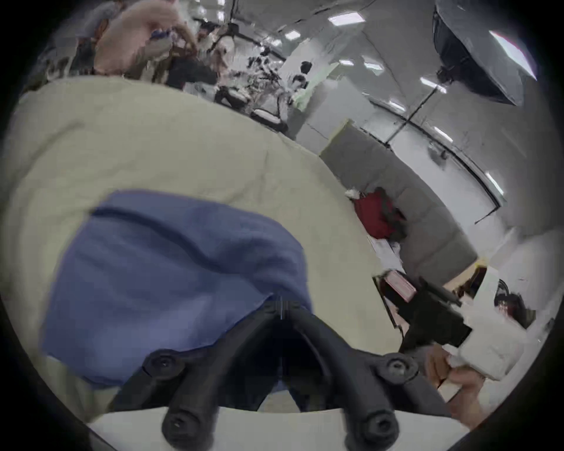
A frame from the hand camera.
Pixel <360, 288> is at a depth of 33 centimeters.
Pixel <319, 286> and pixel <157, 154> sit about 34 centimeters from each other.
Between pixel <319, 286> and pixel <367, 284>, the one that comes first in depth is pixel <319, 286>.
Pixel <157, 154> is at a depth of 21 centimeters.
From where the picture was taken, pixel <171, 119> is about 30 centimeters away.
